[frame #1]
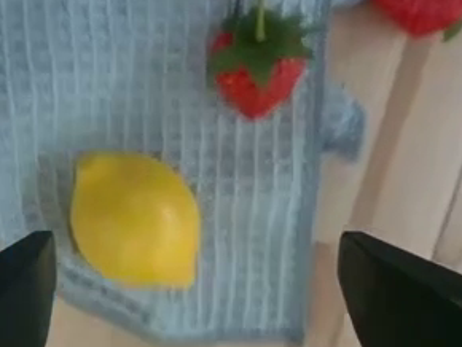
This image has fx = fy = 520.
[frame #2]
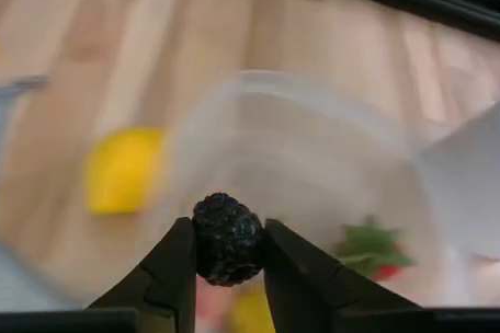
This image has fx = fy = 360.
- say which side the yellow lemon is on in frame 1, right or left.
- left
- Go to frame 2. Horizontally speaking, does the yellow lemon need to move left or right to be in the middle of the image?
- right
